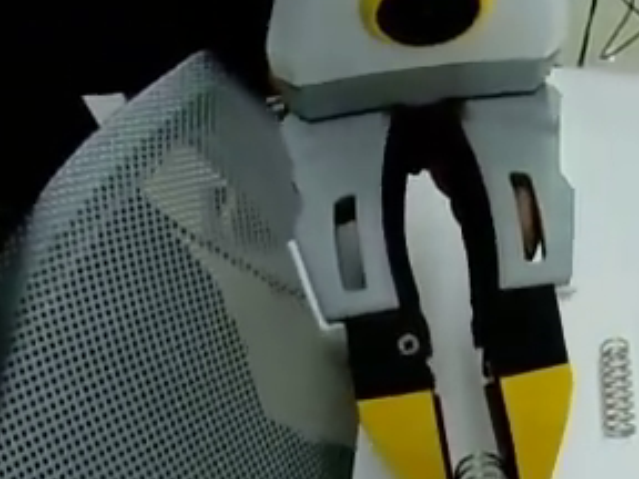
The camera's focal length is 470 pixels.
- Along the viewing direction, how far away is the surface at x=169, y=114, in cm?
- Roughly 21.4 cm.
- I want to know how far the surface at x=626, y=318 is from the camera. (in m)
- Somewhere near 0.221 m.
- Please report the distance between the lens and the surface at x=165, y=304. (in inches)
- Around 8.0 in.
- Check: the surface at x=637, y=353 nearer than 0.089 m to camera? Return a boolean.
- False
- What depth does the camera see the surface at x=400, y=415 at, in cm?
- 11.5 cm, roughly.
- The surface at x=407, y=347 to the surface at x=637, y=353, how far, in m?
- Looks like 0.171 m.
